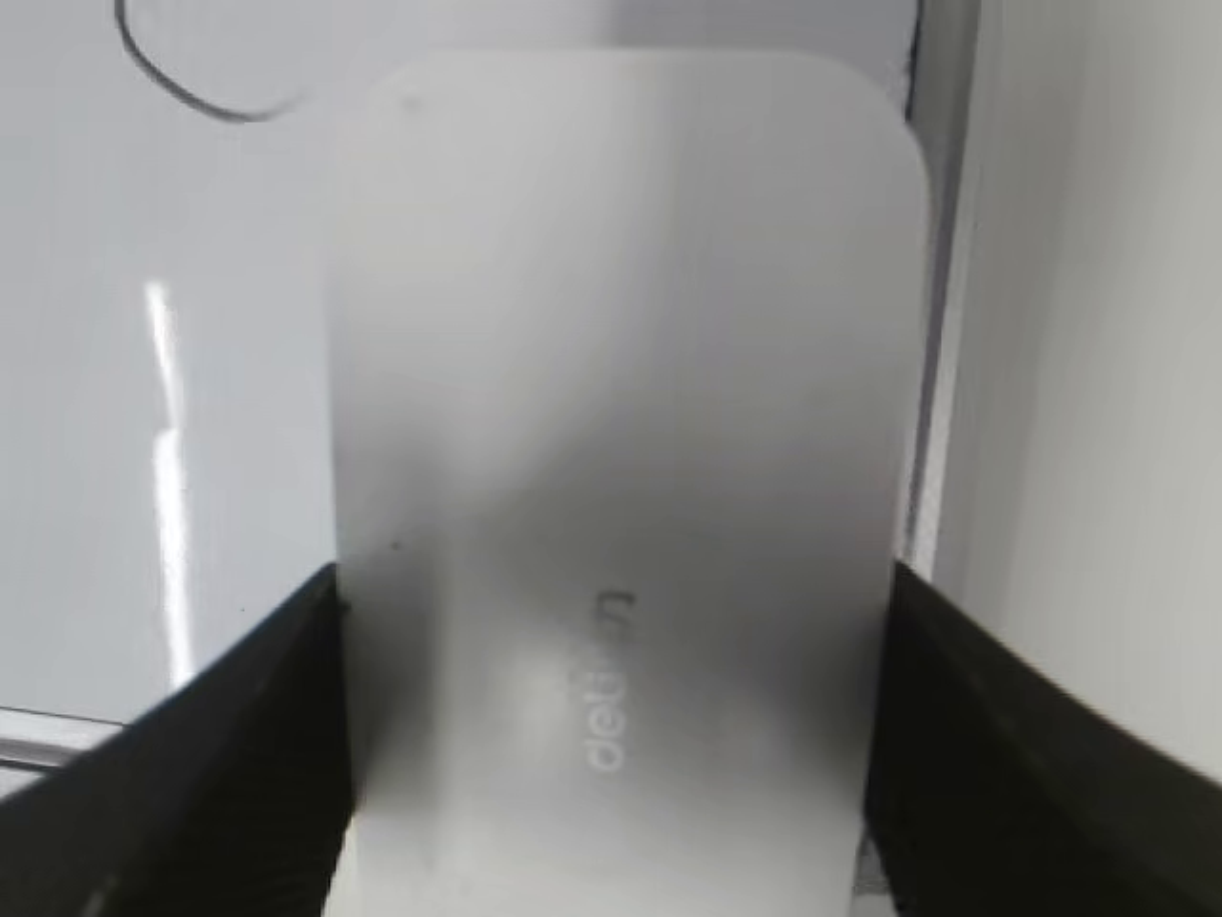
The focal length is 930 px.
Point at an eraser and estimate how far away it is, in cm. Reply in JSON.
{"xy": [621, 476], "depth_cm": 10.5}
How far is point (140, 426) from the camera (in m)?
0.260
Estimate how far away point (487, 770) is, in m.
0.115
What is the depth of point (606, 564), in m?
0.107
